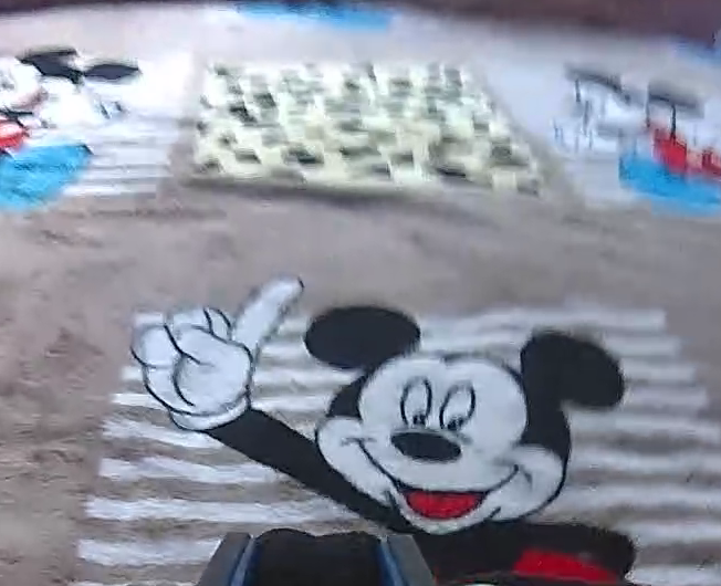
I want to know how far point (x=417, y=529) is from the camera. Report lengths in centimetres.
about 30.9 centimeters
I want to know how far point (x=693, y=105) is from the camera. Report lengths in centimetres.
about 81.8 centimeters
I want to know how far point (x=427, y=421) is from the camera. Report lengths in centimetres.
about 36.4 centimeters
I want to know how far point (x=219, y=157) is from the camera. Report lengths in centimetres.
about 59.8 centimeters
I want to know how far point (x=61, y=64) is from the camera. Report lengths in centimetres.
about 78.6 centimeters
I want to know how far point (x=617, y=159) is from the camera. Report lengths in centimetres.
about 65.3 centimeters
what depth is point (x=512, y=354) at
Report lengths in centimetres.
about 41.0 centimeters
